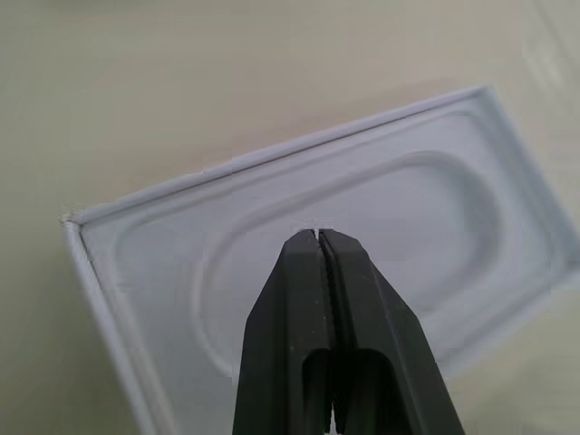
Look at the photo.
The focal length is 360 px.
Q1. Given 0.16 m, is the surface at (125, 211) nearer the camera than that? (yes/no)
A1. yes

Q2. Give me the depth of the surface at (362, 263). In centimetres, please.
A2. Estimated at 7.4 cm.

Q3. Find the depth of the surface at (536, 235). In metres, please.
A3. Roughly 0.151 m.

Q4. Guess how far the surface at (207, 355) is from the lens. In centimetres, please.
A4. Roughly 10.2 cm.

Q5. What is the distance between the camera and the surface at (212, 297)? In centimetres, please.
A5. Its depth is about 10.9 cm.

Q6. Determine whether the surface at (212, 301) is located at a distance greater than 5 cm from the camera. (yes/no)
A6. yes

